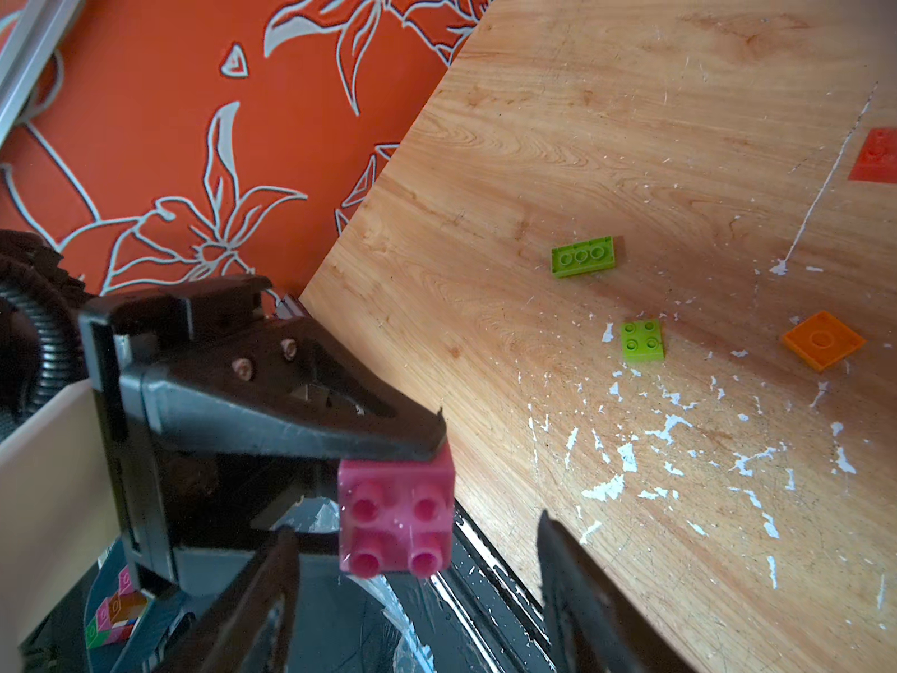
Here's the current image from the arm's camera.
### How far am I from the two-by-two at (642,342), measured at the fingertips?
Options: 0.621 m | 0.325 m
0.325 m

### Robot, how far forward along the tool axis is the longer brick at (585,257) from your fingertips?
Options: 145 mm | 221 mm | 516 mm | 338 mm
338 mm

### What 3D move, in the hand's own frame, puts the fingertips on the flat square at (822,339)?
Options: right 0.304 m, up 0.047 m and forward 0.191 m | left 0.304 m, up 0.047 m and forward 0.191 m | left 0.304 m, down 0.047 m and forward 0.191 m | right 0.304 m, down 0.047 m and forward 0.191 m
right 0.304 m, down 0.047 m and forward 0.191 m

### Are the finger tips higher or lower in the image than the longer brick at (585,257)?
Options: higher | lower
lower

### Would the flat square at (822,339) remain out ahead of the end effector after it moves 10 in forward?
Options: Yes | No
No

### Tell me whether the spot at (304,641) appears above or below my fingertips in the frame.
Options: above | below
below

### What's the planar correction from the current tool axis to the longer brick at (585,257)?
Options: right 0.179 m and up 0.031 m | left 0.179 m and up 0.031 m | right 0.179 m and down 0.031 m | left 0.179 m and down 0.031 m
right 0.179 m and down 0.031 m

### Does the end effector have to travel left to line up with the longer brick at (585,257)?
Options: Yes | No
No

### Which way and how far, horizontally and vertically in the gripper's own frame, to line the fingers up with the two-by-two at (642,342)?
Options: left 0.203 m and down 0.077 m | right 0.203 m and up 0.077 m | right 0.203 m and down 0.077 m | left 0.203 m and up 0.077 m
right 0.203 m and down 0.077 m

